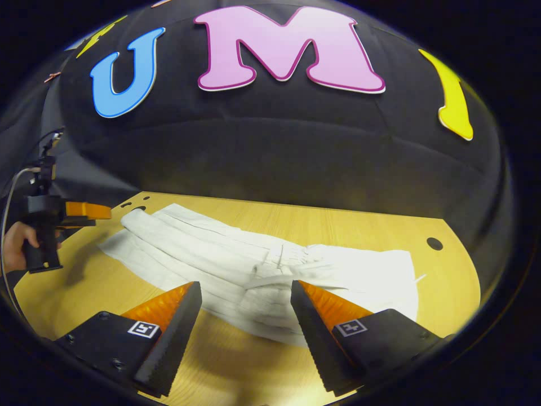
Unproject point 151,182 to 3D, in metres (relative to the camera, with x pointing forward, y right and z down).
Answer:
(0.489, -0.383, -0.078)

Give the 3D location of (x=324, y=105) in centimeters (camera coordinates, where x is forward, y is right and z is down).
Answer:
(28.9, 11.2, -21.1)

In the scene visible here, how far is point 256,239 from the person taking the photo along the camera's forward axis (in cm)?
31.4

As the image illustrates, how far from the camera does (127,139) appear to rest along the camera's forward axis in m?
0.375

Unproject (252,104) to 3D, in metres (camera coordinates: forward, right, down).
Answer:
(0.306, -0.028, -0.222)

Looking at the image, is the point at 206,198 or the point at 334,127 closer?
the point at 334,127

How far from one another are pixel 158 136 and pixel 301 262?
0.461 metres

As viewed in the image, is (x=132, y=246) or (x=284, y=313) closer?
(x=284, y=313)

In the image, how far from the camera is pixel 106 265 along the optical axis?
0.760 feet

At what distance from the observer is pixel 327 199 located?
434mm

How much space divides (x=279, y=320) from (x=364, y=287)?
0.128 metres

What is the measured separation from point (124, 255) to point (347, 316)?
38.5 cm

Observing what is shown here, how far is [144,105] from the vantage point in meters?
0.303

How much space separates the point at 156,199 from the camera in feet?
1.602

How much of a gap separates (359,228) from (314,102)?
0.314m

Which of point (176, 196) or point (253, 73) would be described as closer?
point (253, 73)

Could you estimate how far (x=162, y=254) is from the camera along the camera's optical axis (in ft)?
0.889

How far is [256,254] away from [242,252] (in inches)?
0.89

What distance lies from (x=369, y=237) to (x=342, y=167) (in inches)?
7.13

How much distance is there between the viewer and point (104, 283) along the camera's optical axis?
190 millimetres

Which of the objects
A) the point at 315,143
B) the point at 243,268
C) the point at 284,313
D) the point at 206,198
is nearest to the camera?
the point at 284,313

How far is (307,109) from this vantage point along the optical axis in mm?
301

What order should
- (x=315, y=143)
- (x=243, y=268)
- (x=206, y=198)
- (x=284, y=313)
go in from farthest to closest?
(x=206, y=198) > (x=315, y=143) > (x=243, y=268) > (x=284, y=313)
